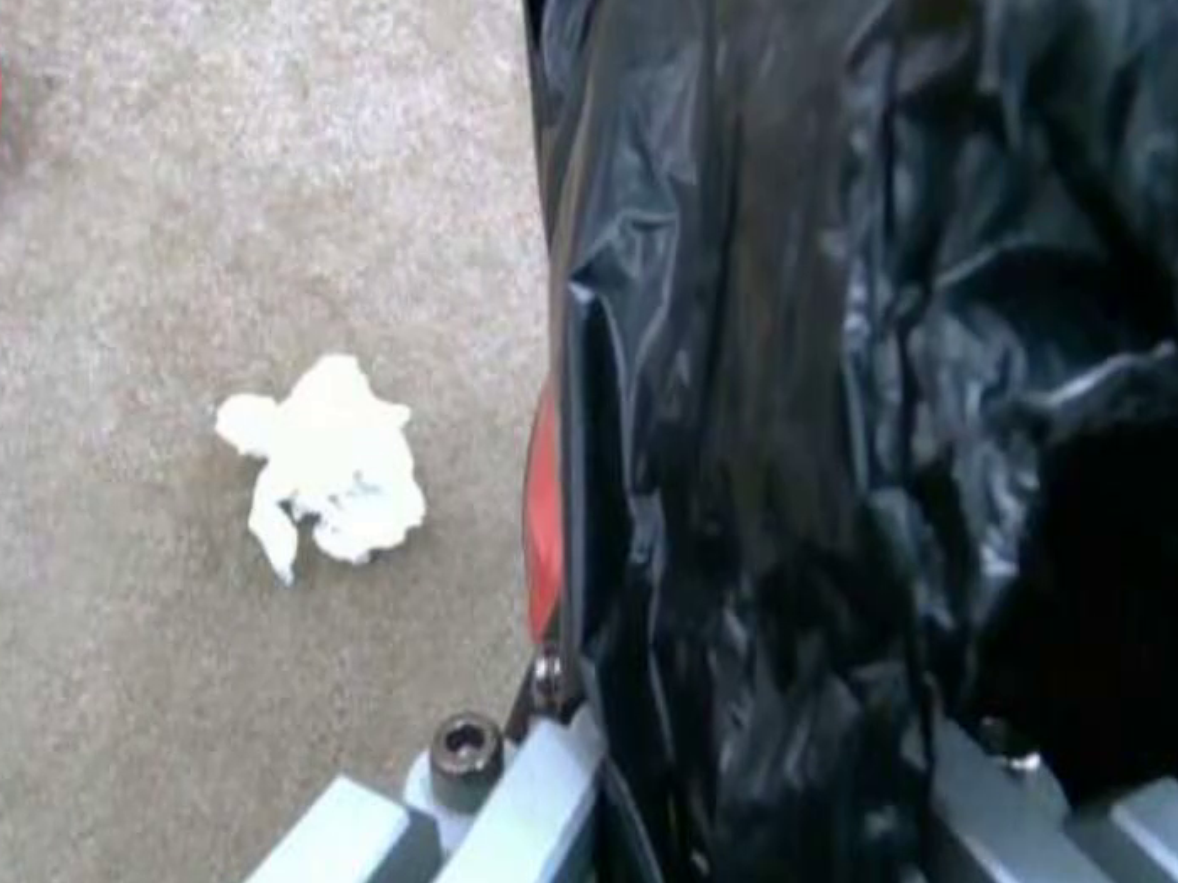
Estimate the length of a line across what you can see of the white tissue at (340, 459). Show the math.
True size ≈ 7.0 cm
Edge pixels: (252, 488), (406, 438)
Size in pixels = √((406 - 252)² + (488 - 438)²) = 162 px
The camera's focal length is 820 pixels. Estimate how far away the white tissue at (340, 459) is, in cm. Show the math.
Distance from the camera = focal length × true size / size in pixels = 820 × 7.0 / 162 = 35.4 cm
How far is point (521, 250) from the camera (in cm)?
50.8
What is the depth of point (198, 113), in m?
0.45
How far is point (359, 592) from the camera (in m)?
0.38
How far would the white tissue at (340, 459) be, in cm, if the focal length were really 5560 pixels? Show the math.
Distance from the camera = focal length × true size / size in pixels = 5560 × 7.0 / 162 = 240.2 cm
